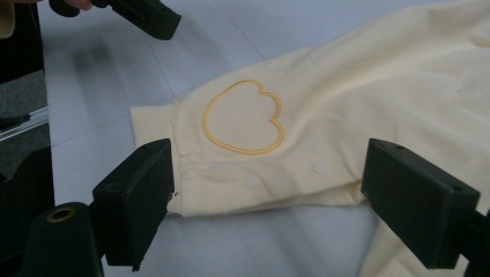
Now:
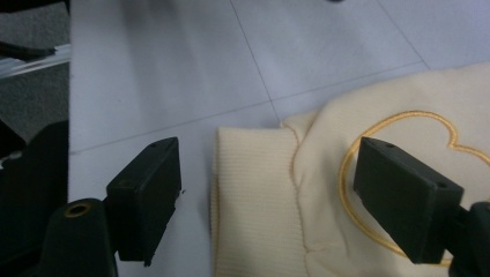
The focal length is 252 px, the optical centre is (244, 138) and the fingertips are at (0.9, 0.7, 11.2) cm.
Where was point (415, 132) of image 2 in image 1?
[243, 92]
